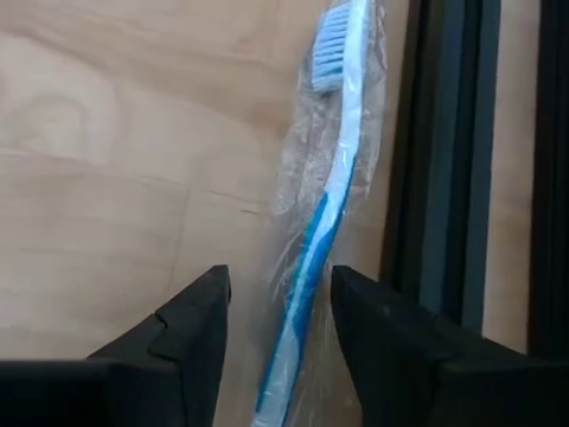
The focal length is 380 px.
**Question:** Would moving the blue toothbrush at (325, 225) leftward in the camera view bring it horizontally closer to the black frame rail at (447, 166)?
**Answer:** no

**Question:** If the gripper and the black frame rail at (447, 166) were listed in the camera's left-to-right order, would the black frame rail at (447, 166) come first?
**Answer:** no

